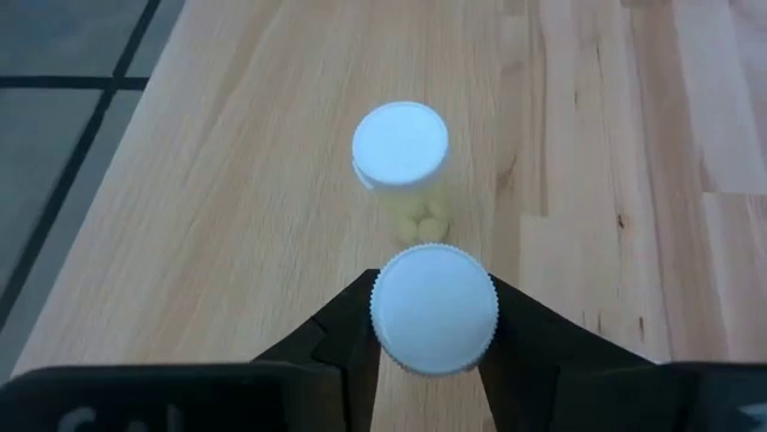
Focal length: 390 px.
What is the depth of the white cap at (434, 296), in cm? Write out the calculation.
Actual span ≈ 2.5 cm
Endpoints: (434, 244), (434, 375)
Span in pixels = 375 - 244 = 131 px
Depth = focal length × actual span / span in pixels = 390 × 2.5 / 131 = 7.4 cm
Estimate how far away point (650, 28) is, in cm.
35.3
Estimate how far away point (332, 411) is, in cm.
5.2
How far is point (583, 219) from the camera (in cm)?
29.6
